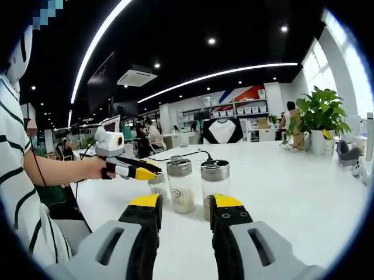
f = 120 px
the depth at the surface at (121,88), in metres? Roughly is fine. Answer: 3.94
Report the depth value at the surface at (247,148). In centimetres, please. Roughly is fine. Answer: 80
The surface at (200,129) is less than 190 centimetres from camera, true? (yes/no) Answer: no
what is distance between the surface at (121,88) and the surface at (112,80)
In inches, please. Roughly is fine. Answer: 160
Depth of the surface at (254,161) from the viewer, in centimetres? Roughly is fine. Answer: 51
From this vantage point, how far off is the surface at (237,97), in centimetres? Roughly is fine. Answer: 468
